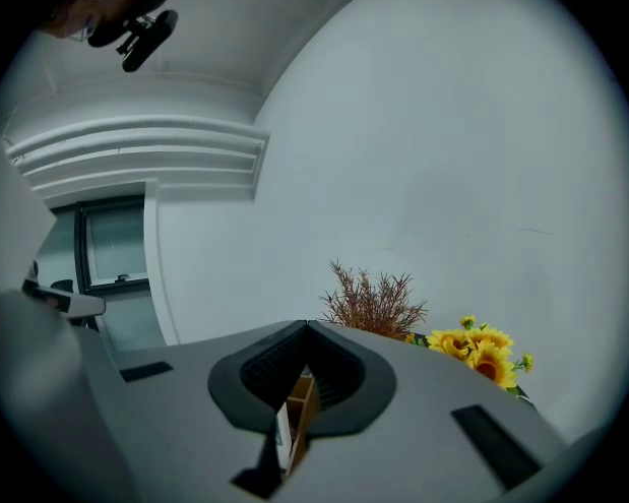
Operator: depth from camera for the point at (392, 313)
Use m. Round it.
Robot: About 0.3 metres
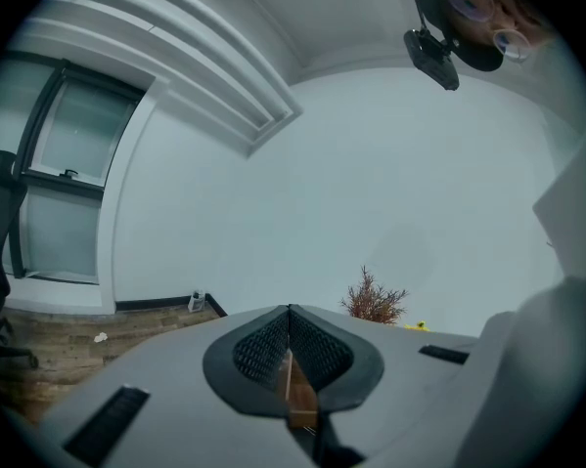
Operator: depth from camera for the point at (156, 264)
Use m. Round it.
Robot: About 0.9 metres
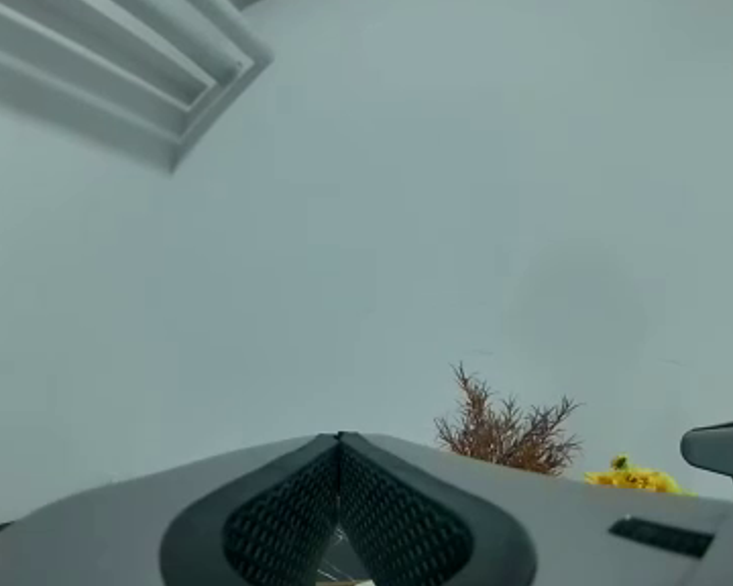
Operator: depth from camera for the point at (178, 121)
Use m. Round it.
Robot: About 1.2 metres
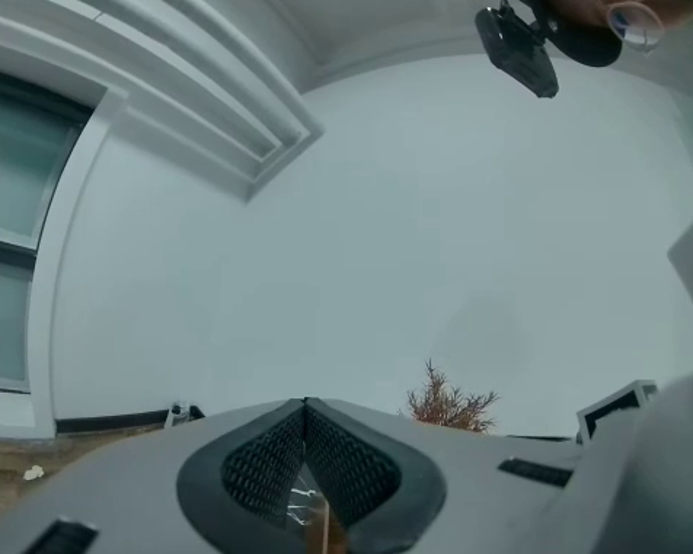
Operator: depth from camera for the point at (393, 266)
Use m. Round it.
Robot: About 0.8 metres
